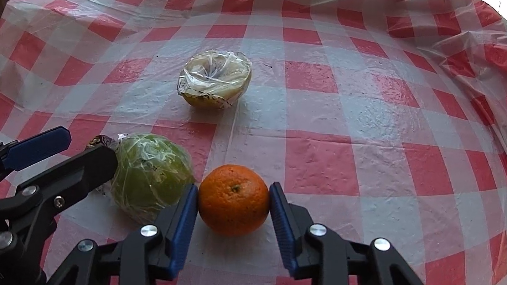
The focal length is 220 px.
Q: To decrease the gap between the orange at column 232, row 194 and the green fruit at column 155, row 168 by moving only the orange at column 232, row 194, do I sweep it right or left in the image? Format: JSON
A: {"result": "left"}
Q: If the orange at column 232, row 194 is to end up where the green fruit at column 155, row 168 is now, must it go left or right in the camera view? Format: JSON
A: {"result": "left"}
